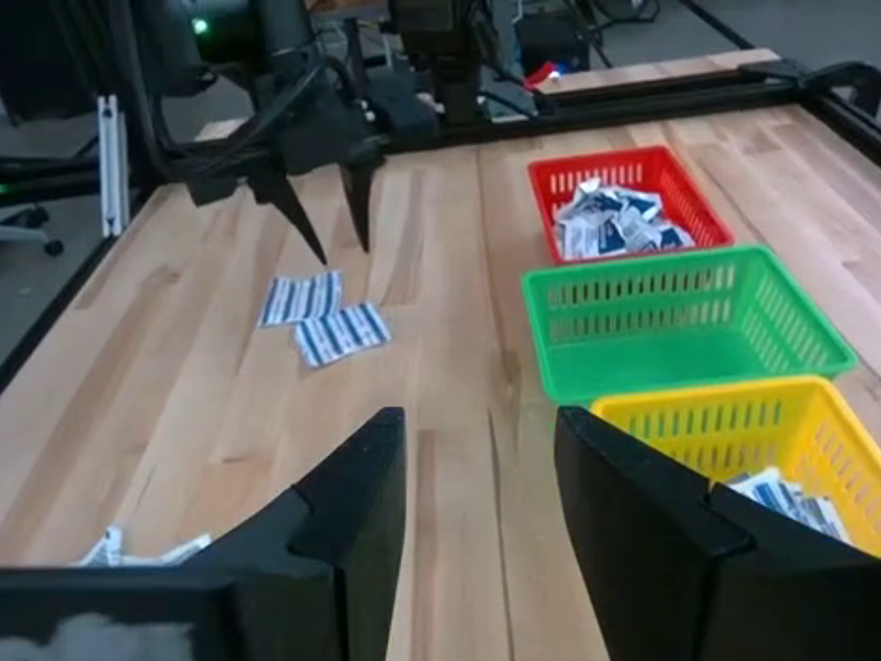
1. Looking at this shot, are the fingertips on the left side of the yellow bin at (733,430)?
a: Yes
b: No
a: Yes
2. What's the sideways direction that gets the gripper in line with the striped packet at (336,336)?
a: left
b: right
a: left
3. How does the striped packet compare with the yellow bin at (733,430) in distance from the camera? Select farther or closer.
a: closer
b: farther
b: farther
